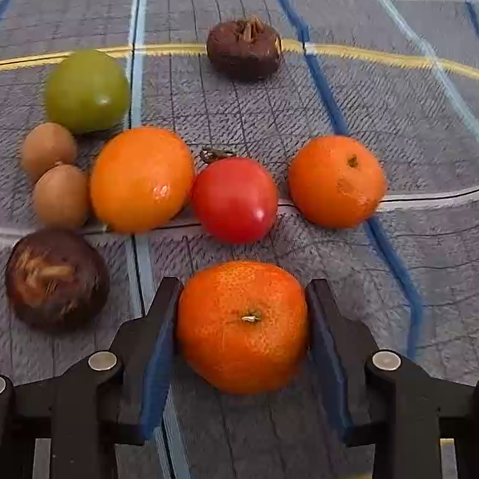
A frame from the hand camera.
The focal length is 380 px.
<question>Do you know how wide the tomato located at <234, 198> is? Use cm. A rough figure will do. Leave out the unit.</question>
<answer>3</answer>
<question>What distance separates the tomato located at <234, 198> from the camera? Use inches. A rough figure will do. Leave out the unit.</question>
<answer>5</answer>
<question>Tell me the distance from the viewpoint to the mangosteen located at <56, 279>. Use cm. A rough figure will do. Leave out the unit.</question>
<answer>10</answer>
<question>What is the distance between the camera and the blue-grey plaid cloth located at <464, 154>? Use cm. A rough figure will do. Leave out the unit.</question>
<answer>20</answer>
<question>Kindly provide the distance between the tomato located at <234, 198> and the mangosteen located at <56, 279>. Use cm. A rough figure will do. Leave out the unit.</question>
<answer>6</answer>
